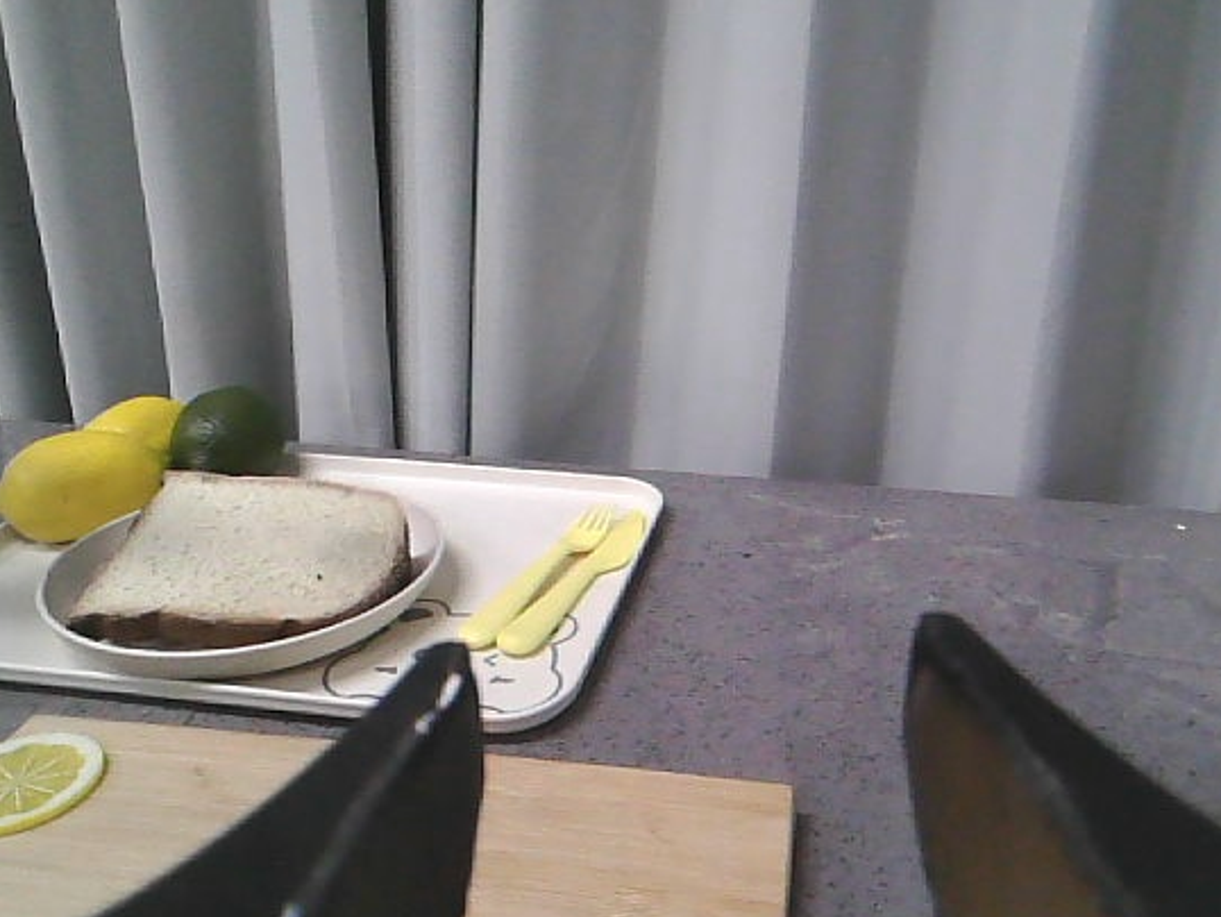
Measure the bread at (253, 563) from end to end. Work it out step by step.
Physical size ~ 14.3 cm
Opposite edges: (113, 555), (410, 574)
Size in the image = sqrt((410 - 113)**2 + (574 - 555)**2) = 298 px
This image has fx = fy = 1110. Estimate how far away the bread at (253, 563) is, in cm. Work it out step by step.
Distance from the camera = focal length * physical size / size in the image = 1110 * 14.3 / 298 = 53.3 cm
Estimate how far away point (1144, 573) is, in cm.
65.1
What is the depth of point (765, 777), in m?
0.475
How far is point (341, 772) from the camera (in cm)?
8.6
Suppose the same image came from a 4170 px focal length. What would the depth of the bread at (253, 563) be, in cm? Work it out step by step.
Distance from the camera = focal length * physical size / size in the image = 4170 * 14.3 / 298 = 200.1 cm
